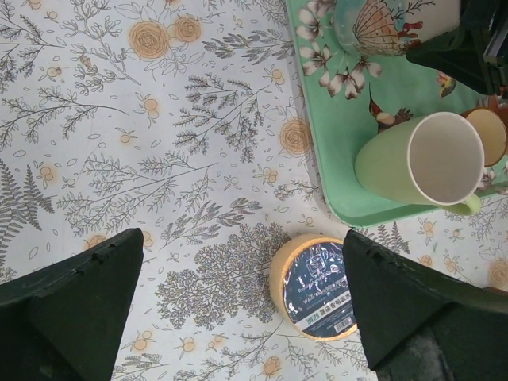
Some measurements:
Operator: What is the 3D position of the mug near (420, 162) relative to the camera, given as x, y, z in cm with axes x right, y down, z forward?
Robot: (18.3, -3.3, 35.5)
